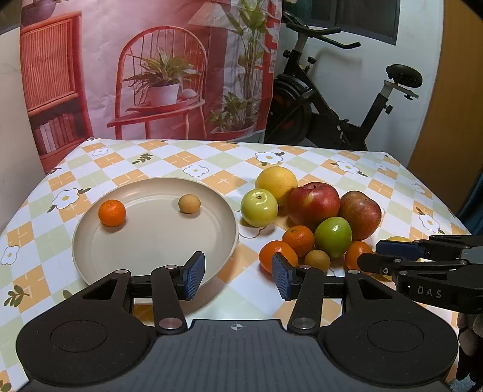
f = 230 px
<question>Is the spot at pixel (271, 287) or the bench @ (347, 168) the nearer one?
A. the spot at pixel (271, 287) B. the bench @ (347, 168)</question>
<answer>A</answer>
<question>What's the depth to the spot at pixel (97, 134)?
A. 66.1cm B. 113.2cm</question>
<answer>A</answer>
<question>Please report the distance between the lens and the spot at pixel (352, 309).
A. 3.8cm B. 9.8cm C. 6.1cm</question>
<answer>C</answer>
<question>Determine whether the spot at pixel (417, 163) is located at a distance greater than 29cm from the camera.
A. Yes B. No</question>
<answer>A</answer>
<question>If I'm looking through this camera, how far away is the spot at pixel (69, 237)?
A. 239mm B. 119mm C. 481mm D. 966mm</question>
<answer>A</answer>
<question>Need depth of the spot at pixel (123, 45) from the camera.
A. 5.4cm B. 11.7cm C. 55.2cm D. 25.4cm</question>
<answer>C</answer>
